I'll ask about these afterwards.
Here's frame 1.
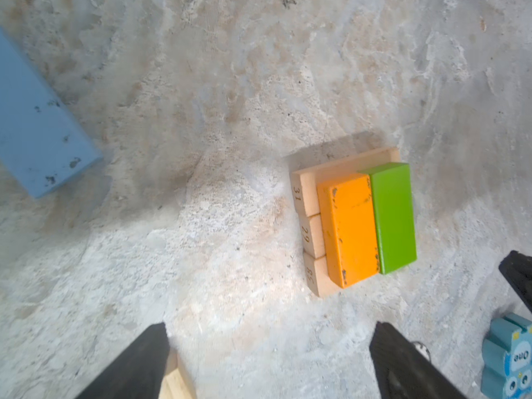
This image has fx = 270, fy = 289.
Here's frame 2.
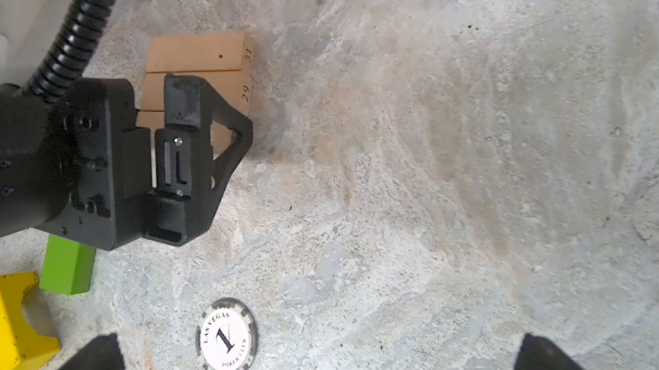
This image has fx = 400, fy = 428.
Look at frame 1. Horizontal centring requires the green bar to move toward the left.
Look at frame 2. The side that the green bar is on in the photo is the left.
